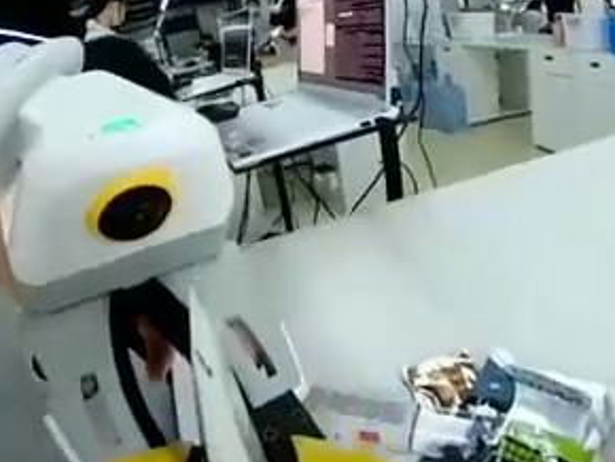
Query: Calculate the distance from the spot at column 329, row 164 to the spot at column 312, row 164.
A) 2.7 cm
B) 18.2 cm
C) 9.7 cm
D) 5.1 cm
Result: C)
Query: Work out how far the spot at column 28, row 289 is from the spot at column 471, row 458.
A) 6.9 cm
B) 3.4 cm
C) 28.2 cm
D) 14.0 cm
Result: C)
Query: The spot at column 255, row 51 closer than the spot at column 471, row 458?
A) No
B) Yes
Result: A)
